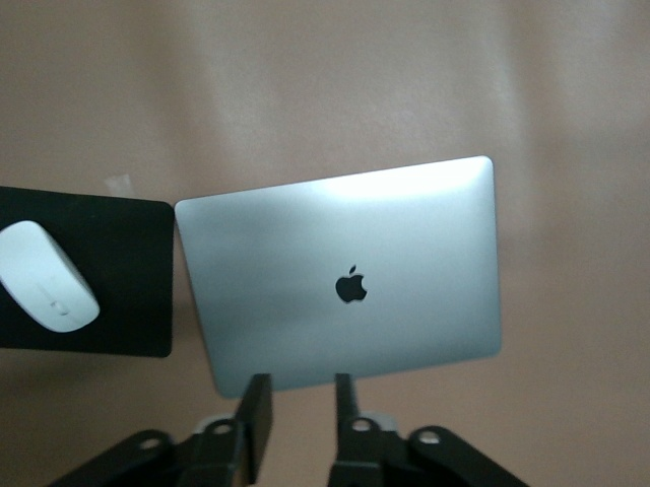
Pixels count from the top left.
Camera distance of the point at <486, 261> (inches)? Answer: About 15.6 inches from the camera.
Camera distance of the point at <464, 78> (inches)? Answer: About 14.2 inches from the camera.
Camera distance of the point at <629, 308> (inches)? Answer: About 16.6 inches from the camera.
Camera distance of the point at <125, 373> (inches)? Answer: About 15.9 inches from the camera.
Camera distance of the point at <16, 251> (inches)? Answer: About 13.6 inches from the camera.
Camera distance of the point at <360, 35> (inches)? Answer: About 13.7 inches from the camera.
